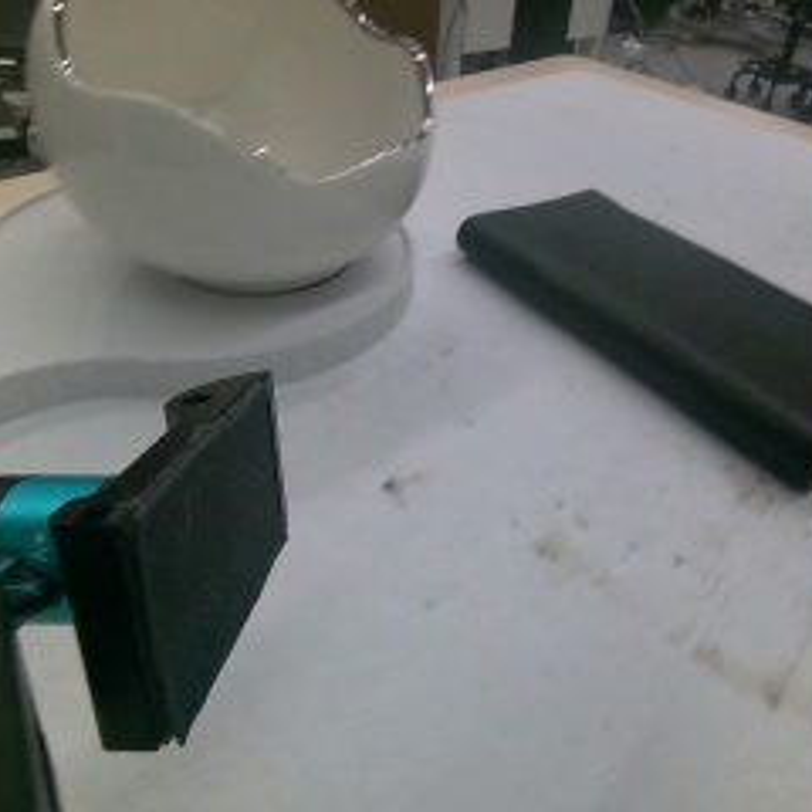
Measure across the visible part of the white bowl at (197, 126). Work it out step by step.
Actual span ≈ 12.5 cm
Opposite edges: (38, 145), (427, 145)
Span in pixels = 427 - 38 = 389 px
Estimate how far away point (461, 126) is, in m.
0.49
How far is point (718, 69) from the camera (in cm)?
304.3
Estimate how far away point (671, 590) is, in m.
0.21
